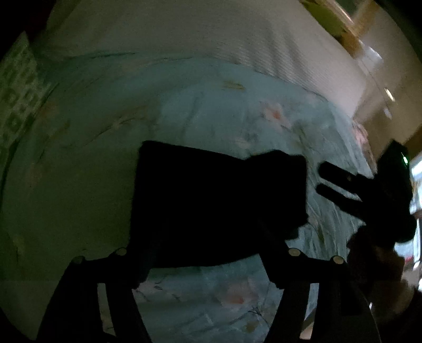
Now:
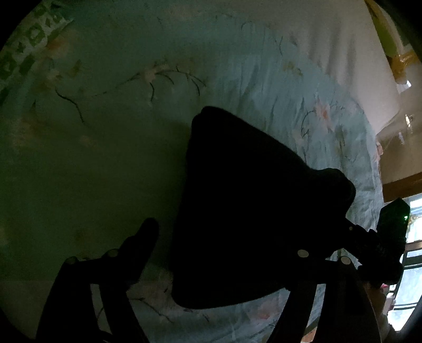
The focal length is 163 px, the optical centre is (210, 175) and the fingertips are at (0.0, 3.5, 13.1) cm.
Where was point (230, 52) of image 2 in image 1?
[171, 90]
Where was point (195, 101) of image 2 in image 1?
[147, 137]
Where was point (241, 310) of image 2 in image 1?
[209, 292]
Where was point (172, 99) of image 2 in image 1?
[132, 139]
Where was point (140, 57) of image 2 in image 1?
[109, 113]
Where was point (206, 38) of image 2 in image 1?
[151, 85]
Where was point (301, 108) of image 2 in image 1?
[246, 117]
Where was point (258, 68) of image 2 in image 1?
[197, 96]
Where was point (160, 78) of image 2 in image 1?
[124, 125]
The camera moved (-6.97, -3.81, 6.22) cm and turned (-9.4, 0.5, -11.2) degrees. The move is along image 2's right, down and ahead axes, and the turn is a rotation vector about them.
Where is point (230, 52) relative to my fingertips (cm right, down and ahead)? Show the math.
Same point in image 1: (171, 90)
Lens distortion: too large to triangulate
Estimated depth ≈ 19.9 cm
Right of the camera ≈ 3.1 cm
Down from the camera ≈ -19.3 cm
Offset = (right, down, depth) − fingertips = (3.1, -19.3, 19.9) − (0.0, 3.5, 13.1) = (3.1, -22.8, 6.8) cm
Is that point where the fingertips would close? no
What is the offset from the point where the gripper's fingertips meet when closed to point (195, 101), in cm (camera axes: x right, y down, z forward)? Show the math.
Same point in image 1: (147, 137)
Lens distortion: too large to triangulate
Estimated depth ≈ 17.7 cm
Right of the camera ≈ -1.7 cm
Down from the camera ≈ -8.8 cm
Offset = (right, down, depth) − fingertips = (-1.7, -8.8, 17.7) − (0.0, 3.5, 13.1) = (-1.7, -12.3, 4.6) cm
Is that point where the fingertips would close? no
